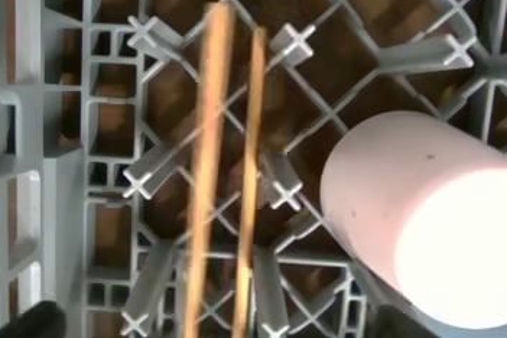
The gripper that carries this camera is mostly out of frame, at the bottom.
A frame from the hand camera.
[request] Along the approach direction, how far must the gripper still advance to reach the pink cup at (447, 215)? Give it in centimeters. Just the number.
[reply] 5.4
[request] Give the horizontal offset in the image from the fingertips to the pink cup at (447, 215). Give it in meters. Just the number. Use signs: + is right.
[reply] 0.073
